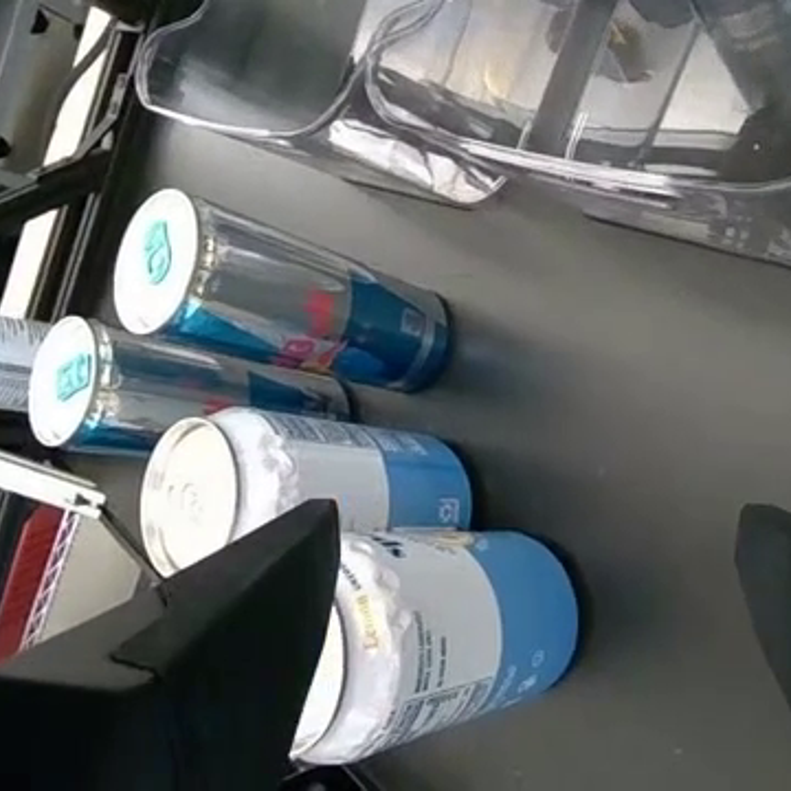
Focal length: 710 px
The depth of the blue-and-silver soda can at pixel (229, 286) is 9.7 inches.
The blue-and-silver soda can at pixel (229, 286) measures 1.9 inches across.
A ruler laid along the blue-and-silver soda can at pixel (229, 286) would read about 5.5 inches.
